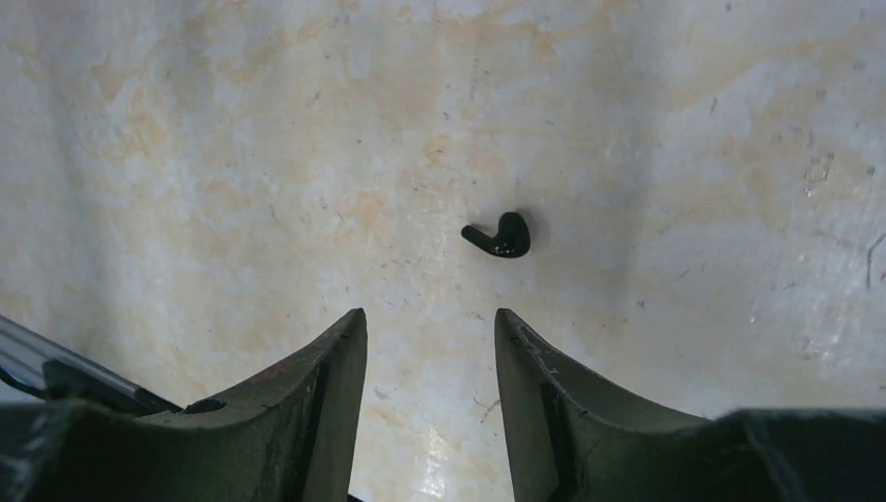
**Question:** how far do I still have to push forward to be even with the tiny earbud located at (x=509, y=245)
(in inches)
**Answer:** Around 1.6 in

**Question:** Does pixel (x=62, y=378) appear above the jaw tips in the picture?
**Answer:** No

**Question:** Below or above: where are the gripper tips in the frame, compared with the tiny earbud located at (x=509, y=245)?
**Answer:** Below

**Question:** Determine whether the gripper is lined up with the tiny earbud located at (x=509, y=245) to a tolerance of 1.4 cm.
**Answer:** No

